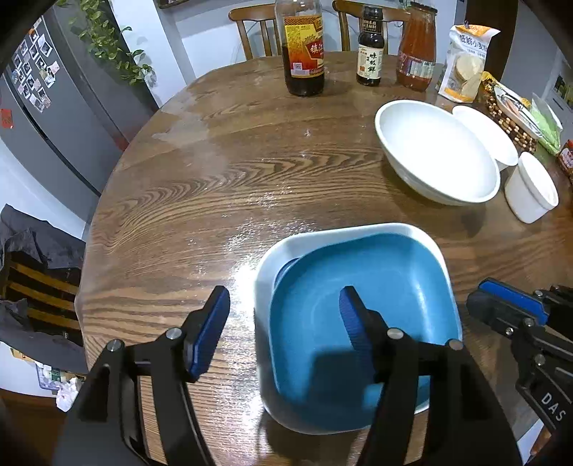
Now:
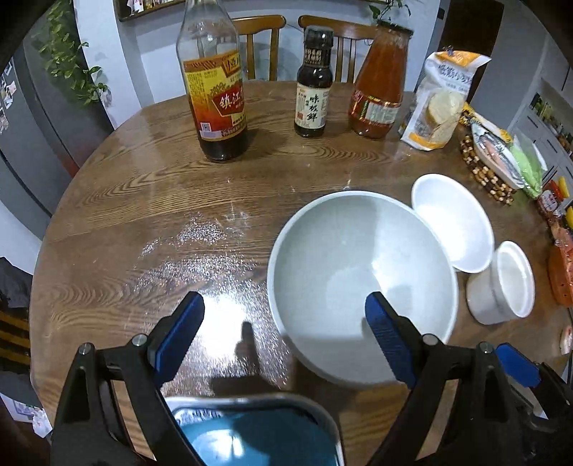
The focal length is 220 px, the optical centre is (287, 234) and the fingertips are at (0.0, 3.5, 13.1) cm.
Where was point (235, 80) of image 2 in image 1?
[320, 35]
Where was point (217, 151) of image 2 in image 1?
[301, 88]
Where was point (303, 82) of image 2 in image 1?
[364, 43]
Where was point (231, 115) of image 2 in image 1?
[317, 59]
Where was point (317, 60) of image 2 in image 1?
[373, 28]
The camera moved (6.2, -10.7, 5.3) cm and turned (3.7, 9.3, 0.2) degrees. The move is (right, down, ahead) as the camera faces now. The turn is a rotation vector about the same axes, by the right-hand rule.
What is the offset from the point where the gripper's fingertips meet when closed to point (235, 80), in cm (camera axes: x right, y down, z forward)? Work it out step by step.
Same point in image 1: (320, 35)
Lens distortion: too large to triangulate
Estimated depth ~ 17.8 cm
Right of the camera ~ -5.2 cm
Down from the camera ~ -15.6 cm
Offset = (right, down, depth) - fingertips = (-5.2, -15.6, 17.8) - (0.0, 3.5, 13.1) = (-5.2, -19.1, 4.7) cm
If I closed now, would that point be between the fingertips? no
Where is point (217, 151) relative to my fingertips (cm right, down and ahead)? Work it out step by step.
Same point in image 1: (301, 88)
Lens distortion: too large to triangulate
Estimated depth ~ 24.4 cm
Right of the camera ~ -8.5 cm
Down from the camera ~ -10.1 cm
Offset = (right, down, depth) - fingertips = (-8.5, -10.1, 24.4) - (0.0, 3.5, 13.1) = (-8.5, -13.6, 11.3) cm
If I closed now, would that point be between the fingertips? no
